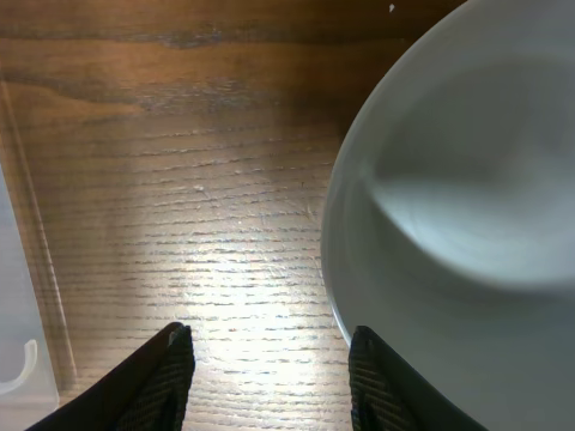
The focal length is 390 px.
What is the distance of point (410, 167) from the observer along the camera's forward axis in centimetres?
13.3

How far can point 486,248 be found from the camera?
0.139m

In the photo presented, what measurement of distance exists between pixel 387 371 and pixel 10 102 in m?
0.153

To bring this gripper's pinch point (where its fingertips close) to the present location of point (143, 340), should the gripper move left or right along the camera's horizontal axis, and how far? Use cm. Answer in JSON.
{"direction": "left", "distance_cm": 5.6}

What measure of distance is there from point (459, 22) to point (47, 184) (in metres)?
0.153

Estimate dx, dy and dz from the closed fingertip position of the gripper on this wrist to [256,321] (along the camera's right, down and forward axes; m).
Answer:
(-0.007, 0.008, 0.061)

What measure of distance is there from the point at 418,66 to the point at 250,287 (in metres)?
0.097

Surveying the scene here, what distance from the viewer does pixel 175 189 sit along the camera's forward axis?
5.58 inches

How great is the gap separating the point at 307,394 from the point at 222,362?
39mm

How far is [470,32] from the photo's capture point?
11.9 cm

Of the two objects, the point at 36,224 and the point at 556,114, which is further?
the point at 36,224

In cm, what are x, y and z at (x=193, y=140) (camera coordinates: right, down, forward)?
(-3.3, -2.7, 13.6)

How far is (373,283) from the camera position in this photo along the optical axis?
5.56 inches

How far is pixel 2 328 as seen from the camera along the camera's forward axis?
16.5cm

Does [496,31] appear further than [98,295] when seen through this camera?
No

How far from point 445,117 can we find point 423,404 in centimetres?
9.5

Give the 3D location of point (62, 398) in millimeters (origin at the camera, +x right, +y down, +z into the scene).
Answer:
(-105, 85, 174)

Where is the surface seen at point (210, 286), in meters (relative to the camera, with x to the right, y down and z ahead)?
(-0.031, 0.028, 0.153)

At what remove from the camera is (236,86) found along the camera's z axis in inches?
5.11

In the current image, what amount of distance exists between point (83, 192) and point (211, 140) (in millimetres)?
55

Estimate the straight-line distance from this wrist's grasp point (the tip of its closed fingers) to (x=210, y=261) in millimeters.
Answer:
62

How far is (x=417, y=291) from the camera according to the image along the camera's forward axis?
0.146 metres

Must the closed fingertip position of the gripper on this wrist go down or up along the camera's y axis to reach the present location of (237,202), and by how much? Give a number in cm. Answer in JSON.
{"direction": "up", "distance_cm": 3.9}

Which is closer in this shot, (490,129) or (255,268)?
(490,129)

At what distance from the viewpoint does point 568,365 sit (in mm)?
132
